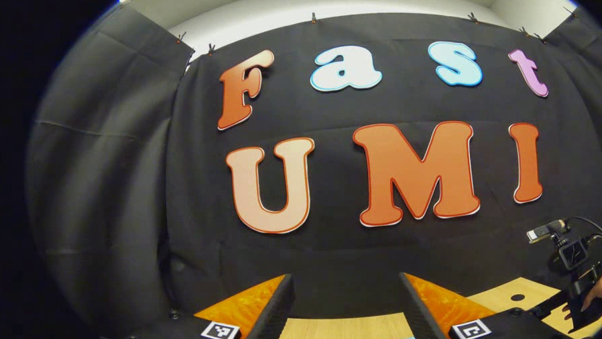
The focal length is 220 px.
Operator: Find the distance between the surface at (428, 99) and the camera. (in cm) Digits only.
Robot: 56.6
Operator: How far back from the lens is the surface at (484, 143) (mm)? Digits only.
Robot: 489
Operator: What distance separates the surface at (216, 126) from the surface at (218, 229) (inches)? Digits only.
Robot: 17.4
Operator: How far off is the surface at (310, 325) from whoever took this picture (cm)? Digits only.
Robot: 52.9
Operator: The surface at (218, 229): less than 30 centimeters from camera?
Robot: no
